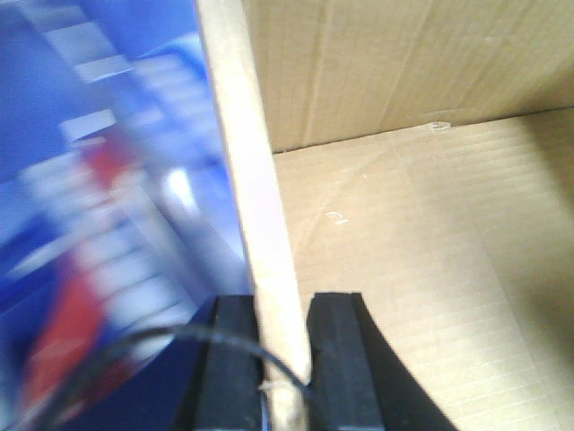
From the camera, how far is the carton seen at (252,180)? The depth is 11.0 centimetres.
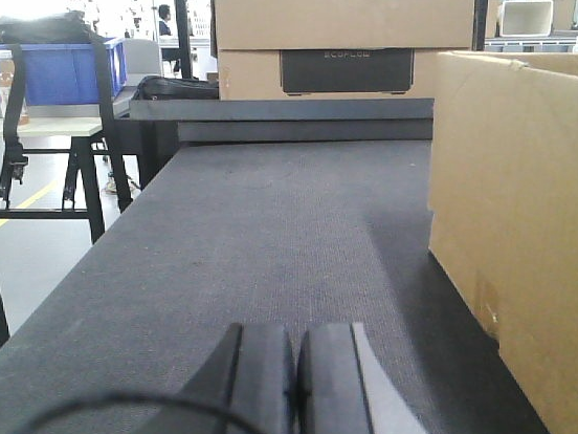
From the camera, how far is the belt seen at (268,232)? The depth is 60.0 centimetres.
